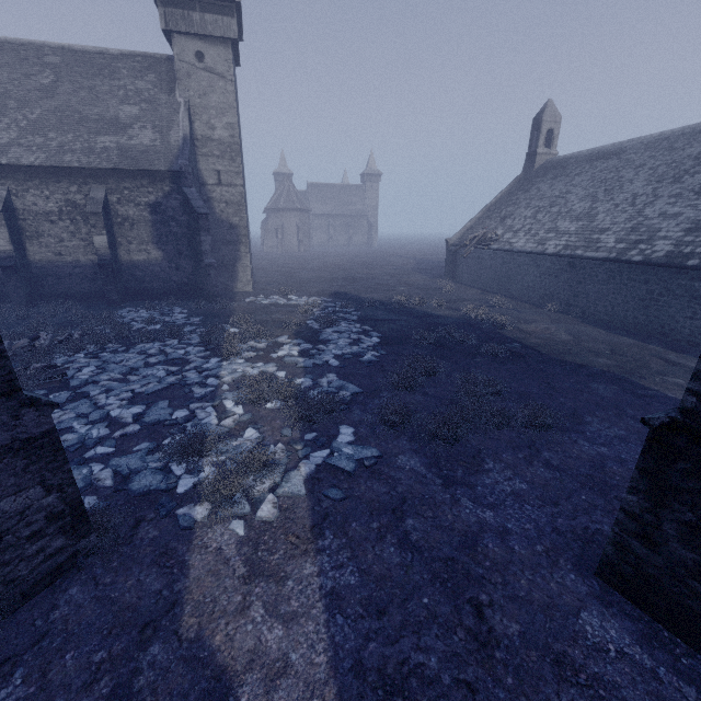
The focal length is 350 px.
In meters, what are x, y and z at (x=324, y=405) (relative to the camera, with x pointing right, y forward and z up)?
(-0.61, 8.28, -1.31)

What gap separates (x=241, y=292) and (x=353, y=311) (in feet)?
29.6

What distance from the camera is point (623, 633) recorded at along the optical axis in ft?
12.3

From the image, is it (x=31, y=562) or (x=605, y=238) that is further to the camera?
(x=605, y=238)

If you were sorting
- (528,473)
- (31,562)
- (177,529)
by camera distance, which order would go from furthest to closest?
(528,473) → (177,529) → (31,562)

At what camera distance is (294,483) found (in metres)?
5.81

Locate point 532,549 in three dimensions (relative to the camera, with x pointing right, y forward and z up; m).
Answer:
(2.47, 4.74, -2.69)

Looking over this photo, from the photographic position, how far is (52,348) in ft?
38.6

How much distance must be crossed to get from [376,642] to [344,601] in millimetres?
540

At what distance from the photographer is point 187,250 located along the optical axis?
20062 millimetres

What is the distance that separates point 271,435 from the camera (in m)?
7.30

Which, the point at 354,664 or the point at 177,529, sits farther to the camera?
the point at 177,529

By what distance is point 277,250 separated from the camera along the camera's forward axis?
62.4 metres

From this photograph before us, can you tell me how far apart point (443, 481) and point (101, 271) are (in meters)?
20.2

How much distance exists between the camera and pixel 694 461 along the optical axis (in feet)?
11.0

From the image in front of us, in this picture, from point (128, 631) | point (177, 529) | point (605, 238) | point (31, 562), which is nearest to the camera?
point (128, 631)

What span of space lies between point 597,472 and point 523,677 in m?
4.07

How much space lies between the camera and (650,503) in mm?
3740

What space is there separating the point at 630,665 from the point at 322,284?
25292 millimetres

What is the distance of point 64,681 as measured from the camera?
10.9ft

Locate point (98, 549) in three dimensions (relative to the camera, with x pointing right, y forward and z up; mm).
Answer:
(-3368, 4676, -2652)

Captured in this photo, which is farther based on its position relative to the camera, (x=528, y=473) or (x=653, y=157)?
(x=653, y=157)

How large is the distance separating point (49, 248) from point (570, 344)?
25.3m
